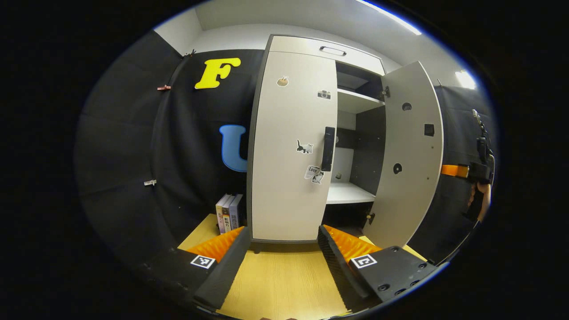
Next, the distance between pixel <359, 122> and pixel <377, 173>. Report lengths in centimeters. Use a full sentence.
The segment joining pixel <359, 122> and pixel <377, 173> has a length of 30.5 cm.

Estimate the camera's range to pixel <401, 156>. Report lengths in centimeters. Use a full sentence.
Pixel <401, 156> has a depth from the camera of 36.7 cm.

Which would the camera see as farther away: pixel <298, 265> or pixel <359, 122>? Use a full sentence.
Depth comparison of pixel <298, 265> and pixel <359, 122>: the farther is pixel <359, 122>.

